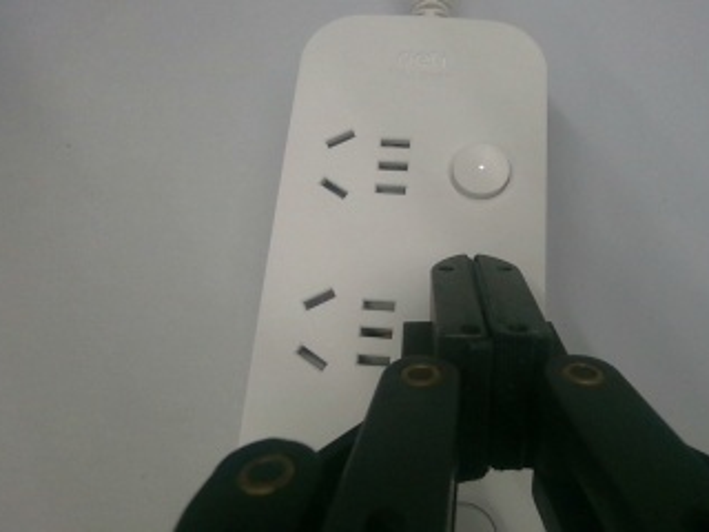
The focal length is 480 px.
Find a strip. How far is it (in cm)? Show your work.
Position in the image: (415, 100)
Opposite edges: (274, 211), (546, 255)
Size in the image = sqrt((546 - 274)^2 + (255 - 211)^2) = 276 px
True size: about 6.8 cm
Distance = focal length * true size / size in the image = 480 * 6.8 / 276 = 11.8 cm
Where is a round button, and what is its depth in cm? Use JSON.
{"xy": [481, 169], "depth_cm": 12.0}
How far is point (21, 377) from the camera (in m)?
0.141
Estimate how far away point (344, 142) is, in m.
0.125
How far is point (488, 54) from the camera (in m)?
0.130
